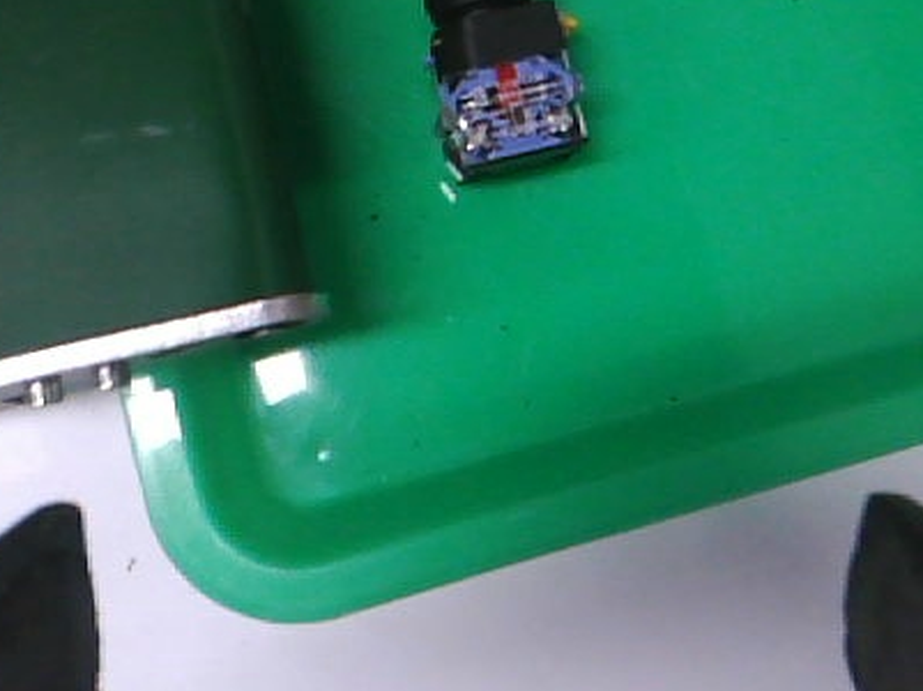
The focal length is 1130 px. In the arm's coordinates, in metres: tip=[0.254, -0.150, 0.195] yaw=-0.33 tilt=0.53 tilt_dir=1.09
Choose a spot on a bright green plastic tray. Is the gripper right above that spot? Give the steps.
Bright green plastic tray: pixel (852, 222)
Spot straight below the gripper: (442, 520)
Offset right in the image ≈ 0.118 m
Offset up in the image ≈ 0.078 m
Image right, in the arm's axes = (cos(yaw), sin(yaw)) = (cos(-0.33), sin(-0.33)) = (0.946, -0.324)
Image up, in the arm's axes = (-sin(yaw), cos(yaw)) = (0.324, 0.946)
Move = offset right · image right + offset up · image up = 0.118 · (0.946, -0.324) + 0.078 · (0.324, 0.946) = (0.137, 0.036) m
Goal = tip + move = (0.254, -0.150) + (0.137, 0.036) = (0.391, -0.114) m
Length of the move = √(0.137² + 0.036²) = 0.142 m
Lined up (within 0.02 m)? 0.142 ≥ 0.02, so no
